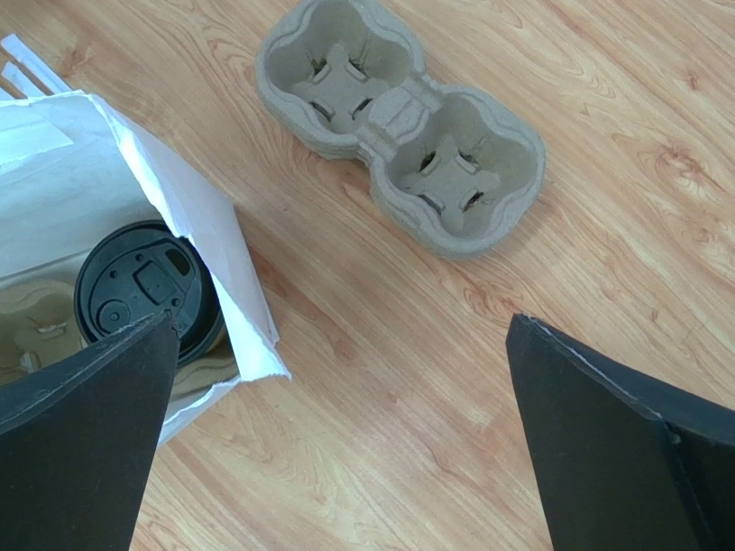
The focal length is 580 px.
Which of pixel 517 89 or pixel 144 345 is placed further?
pixel 517 89

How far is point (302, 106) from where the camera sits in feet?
1.288

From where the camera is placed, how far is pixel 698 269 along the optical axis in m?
0.462

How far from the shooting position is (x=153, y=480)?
0.426 metres

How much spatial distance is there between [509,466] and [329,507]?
0.447 feet

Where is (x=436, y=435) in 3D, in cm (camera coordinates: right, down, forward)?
(5.1, 11.9, 43.9)

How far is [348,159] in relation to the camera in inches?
16.28

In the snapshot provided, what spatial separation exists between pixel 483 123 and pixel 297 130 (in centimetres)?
12.9

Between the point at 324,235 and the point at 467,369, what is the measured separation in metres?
0.149

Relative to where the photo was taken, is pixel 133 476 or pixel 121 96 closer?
pixel 133 476

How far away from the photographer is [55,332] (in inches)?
16.11

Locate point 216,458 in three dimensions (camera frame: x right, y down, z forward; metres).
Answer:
(-0.112, 0.135, 0.429)

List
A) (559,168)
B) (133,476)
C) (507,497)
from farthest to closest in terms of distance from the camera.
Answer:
(559,168), (507,497), (133,476)

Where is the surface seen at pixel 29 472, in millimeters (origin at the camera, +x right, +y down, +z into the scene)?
(-48, 28, 80)

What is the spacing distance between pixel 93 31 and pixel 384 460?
41.2 cm

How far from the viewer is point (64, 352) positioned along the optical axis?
0.419 metres

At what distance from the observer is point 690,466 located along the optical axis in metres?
0.073

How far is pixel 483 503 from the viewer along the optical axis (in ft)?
1.431

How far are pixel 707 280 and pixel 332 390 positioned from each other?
0.304 meters

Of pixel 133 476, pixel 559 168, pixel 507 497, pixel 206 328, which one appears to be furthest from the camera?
pixel 559 168

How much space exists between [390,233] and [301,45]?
0.153 metres

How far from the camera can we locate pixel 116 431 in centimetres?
11.0

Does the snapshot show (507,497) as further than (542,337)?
Yes
